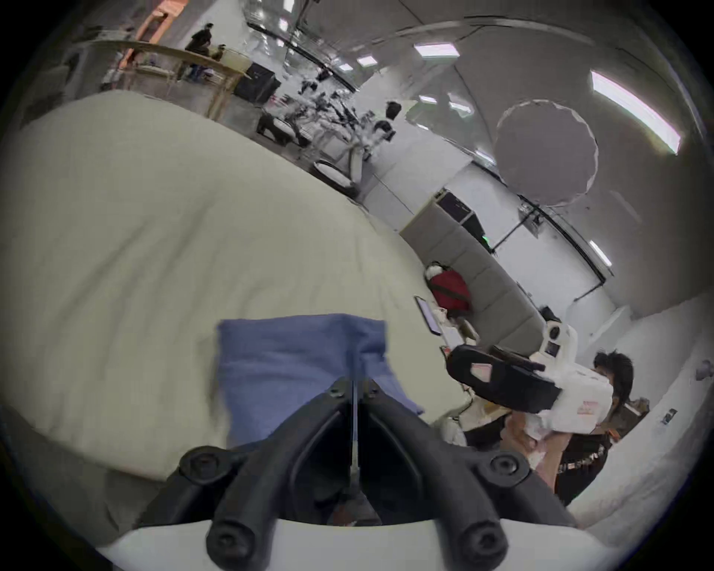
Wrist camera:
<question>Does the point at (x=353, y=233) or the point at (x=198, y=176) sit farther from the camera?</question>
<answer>The point at (x=353, y=233)</answer>
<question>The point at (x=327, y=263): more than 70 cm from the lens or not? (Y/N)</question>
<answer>N</answer>
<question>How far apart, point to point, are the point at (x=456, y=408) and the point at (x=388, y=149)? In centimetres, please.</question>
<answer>390.4 cm</answer>
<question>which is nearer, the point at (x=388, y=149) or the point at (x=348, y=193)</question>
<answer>The point at (x=348, y=193)</answer>
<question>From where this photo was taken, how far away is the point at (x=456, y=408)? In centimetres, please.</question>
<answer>46.2 cm</answer>
